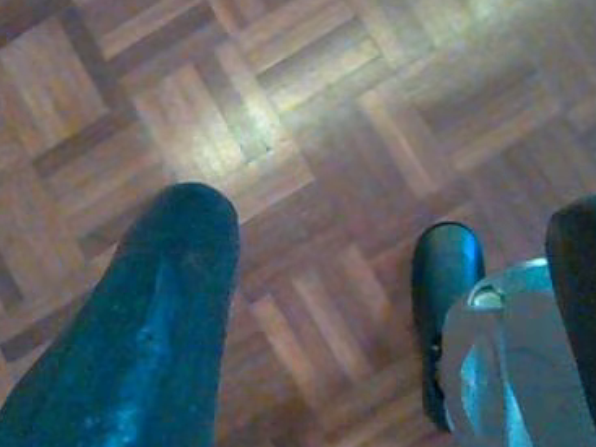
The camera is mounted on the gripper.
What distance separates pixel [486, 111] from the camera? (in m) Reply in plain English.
Maybe 0.66 m.

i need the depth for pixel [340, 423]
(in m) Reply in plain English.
Estimated at 0.68 m.

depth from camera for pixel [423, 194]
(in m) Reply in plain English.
I'd say 0.67 m.

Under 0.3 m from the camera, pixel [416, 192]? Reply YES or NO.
NO

